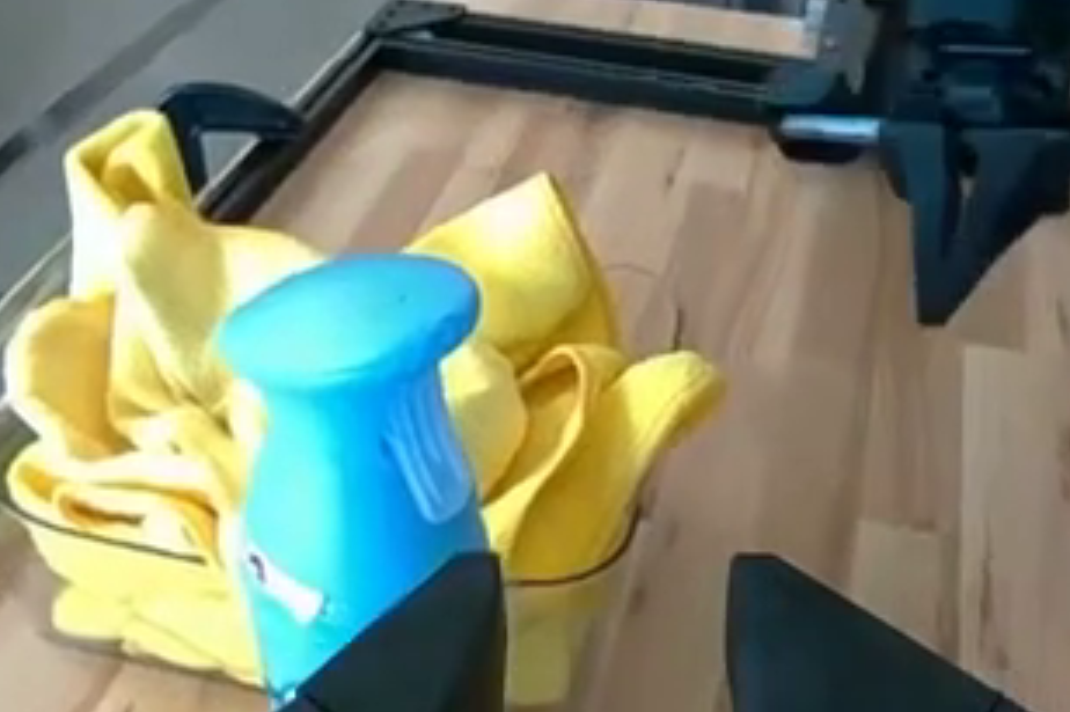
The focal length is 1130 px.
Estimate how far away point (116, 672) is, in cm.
43.2
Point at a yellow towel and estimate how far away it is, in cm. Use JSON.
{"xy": [126, 474], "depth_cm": 38.6}
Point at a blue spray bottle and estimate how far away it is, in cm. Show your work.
Position in the image: (359, 512)
Edges: (250, 482), (465, 468)
Size in pixels = sqrt((465 - 250)^2 + (482 - 468)^2) = 215 px
Actual size ≈ 4.6 cm
Distance = focal length * actual size / size in pixels = 1130 * 4.6 / 215 = 24.2 cm
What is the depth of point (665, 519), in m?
0.496
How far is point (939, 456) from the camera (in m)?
0.527
